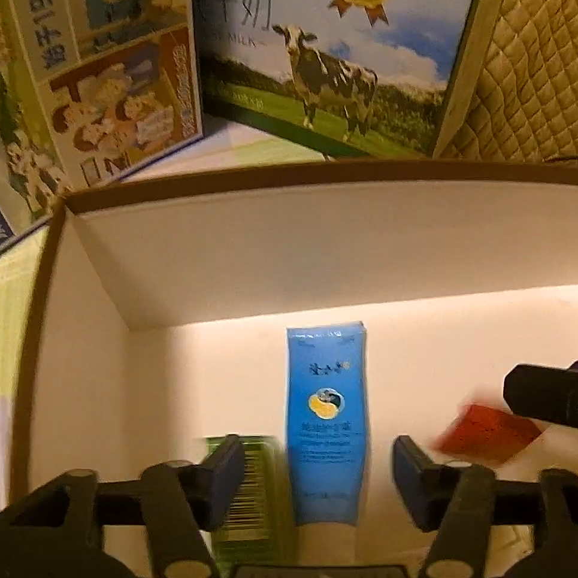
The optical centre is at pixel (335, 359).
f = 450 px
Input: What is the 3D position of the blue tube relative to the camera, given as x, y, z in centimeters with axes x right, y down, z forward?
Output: (0.3, 1.2, 26.1)
